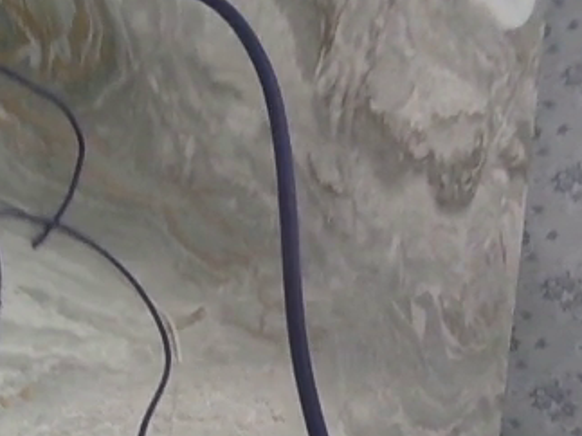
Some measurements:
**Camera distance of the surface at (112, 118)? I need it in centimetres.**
Somewhere near 26.1 centimetres.

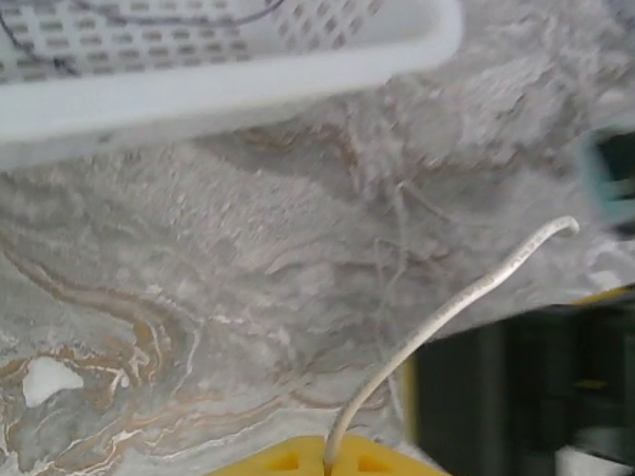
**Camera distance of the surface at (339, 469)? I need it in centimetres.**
Somewhere near 7.6 centimetres.

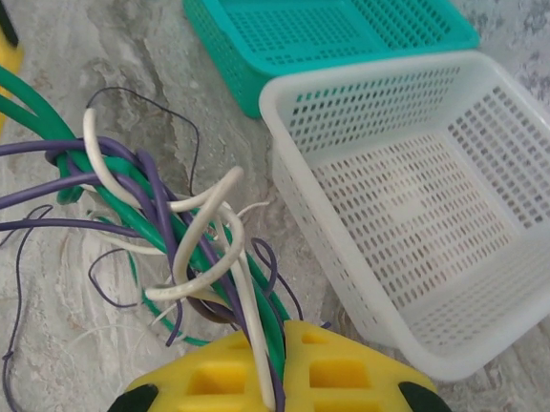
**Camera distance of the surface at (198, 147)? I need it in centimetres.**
Somewhere near 38.6 centimetres.

